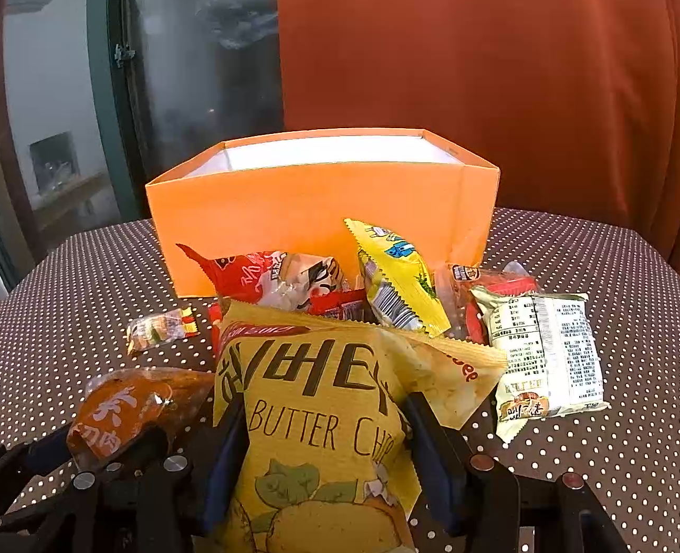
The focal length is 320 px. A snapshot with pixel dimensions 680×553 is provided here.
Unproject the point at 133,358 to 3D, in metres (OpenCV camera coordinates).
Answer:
(-0.183, 0.068, 0.240)

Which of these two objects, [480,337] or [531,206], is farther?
[531,206]

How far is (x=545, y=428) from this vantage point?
168 mm

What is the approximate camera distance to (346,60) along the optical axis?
388mm

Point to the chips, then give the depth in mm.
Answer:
[325, 462], 78 mm

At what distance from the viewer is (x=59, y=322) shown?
28.8cm

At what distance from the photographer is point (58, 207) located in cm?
75.5

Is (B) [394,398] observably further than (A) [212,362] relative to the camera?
No

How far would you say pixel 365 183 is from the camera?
0.240m

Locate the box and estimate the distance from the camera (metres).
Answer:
(320, 221), 0.259 metres

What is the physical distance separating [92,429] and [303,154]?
0.436m

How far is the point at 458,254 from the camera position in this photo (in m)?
0.276

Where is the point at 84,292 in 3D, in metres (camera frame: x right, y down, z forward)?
(-0.346, 0.009, 0.343)

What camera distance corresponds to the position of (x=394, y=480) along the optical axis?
3.49 inches

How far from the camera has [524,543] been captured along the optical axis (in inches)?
4.15

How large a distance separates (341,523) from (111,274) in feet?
1.477

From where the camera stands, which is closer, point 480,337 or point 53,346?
point 480,337

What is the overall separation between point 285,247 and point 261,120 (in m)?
0.504

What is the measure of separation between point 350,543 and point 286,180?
23.0cm
